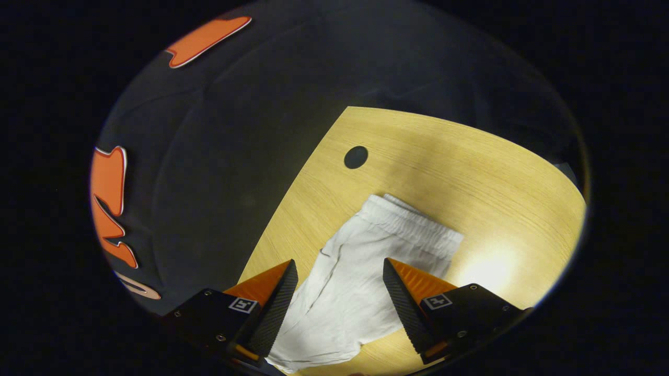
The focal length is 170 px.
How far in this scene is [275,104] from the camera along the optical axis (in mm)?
297

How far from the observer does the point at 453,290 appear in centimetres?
6.4

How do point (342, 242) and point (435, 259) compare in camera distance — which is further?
point (342, 242)

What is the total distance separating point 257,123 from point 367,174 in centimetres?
25.6

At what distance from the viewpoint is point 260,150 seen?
0.335m

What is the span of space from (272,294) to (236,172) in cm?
32.2

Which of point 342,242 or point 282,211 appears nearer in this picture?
point 342,242

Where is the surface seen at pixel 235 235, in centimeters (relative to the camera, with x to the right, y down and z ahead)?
(-27.8, 13.8, 39.3)

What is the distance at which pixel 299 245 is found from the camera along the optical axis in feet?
1.127

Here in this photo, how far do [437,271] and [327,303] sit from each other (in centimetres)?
19.2

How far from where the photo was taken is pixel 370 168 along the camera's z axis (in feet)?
1.011

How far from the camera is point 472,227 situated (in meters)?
0.161

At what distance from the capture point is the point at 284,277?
110 millimetres

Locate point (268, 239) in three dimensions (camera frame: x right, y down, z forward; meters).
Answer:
(-0.187, 0.152, 0.425)

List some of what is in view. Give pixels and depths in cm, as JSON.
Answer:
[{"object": "trousers", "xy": [360, 271], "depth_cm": 22.4}, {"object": "table", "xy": [470, 172], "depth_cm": 18.8}]

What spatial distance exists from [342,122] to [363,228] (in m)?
0.329

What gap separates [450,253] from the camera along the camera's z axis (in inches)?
6.28

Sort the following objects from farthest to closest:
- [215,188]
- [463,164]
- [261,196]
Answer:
[261,196] > [215,188] > [463,164]
